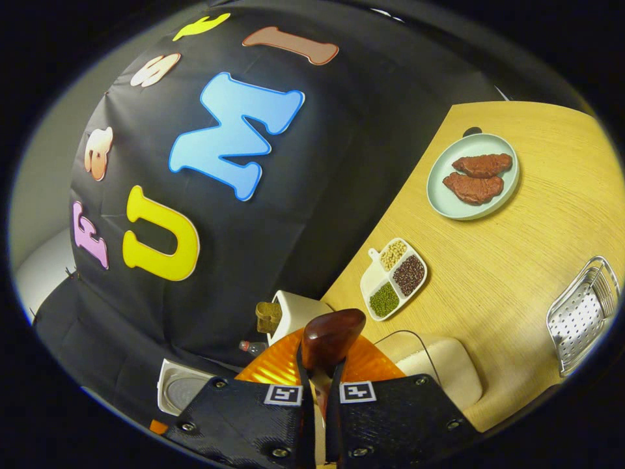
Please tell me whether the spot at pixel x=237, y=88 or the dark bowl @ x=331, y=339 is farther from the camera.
The spot at pixel x=237, y=88.
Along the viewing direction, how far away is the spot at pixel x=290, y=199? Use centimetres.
About 54.0 cm.
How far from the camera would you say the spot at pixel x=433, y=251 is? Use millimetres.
About 350 mm.
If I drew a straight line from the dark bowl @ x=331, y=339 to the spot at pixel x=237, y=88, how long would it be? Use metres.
About 0.626 m.
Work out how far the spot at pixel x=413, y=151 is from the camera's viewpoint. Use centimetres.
About 50.2 cm.
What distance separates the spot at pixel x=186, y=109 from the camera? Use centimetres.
About 41.0 cm.
